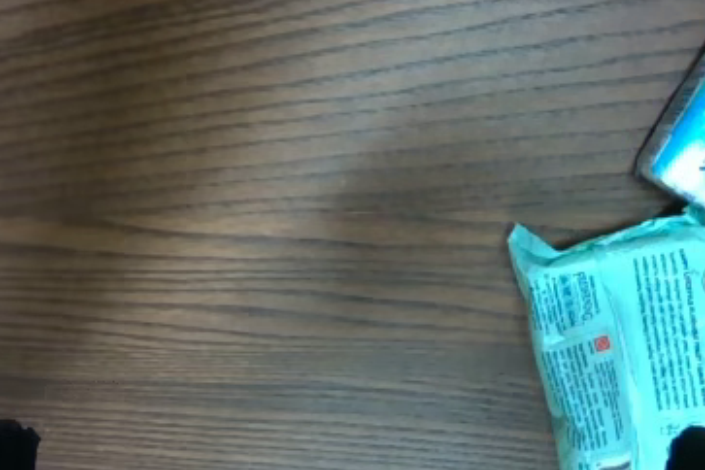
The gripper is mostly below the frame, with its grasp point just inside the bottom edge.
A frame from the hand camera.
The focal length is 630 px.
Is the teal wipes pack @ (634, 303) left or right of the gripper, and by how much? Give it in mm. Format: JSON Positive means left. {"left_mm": -93}
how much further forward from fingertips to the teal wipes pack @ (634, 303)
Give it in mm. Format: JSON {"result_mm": 118}
